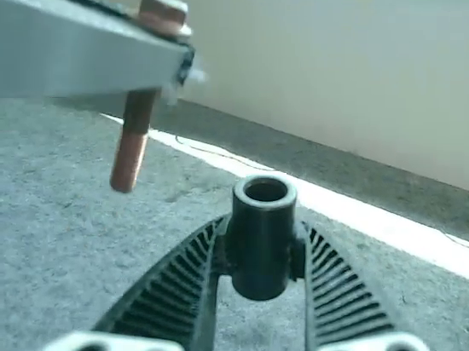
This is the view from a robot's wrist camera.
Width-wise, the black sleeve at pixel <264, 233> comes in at 2 cm.
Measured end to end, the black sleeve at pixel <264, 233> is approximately 4 cm.
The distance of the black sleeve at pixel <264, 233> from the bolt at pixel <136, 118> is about 7 cm.
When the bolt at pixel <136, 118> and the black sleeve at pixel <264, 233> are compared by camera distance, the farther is the bolt.
